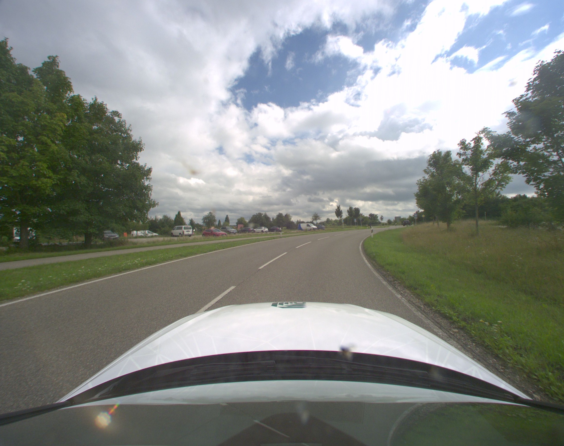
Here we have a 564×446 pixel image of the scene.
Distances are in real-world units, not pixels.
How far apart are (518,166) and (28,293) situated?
15526mm

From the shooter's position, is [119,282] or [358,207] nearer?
[119,282]

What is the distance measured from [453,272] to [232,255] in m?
8.43

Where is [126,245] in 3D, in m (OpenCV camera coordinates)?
(-12.63, 1.83, 16.67)

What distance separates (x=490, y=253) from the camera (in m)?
8.01

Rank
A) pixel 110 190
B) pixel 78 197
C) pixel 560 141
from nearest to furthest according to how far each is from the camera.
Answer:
pixel 560 141 → pixel 78 197 → pixel 110 190

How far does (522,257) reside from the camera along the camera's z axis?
7001mm

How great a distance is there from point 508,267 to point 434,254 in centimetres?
349

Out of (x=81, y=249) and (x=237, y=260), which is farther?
(x=81, y=249)

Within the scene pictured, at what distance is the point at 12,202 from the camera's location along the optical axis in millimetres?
12626

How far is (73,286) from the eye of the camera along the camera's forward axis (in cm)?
497

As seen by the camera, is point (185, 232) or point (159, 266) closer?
point (159, 266)

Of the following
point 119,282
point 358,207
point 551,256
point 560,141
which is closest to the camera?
point 119,282

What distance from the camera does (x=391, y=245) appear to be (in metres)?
13.6

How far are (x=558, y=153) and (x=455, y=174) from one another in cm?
702

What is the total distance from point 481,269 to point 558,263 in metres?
1.67

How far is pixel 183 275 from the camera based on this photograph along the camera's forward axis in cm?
610

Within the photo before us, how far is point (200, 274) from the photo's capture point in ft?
20.3

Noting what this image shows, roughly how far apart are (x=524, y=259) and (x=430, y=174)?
16.1 meters

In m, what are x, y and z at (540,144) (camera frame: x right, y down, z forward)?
(9.43, -2.81, 7.82)

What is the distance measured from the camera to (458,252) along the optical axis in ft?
30.6

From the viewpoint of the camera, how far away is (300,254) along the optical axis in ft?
32.7

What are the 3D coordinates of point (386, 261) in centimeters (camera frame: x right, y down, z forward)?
(360, 140, 756)
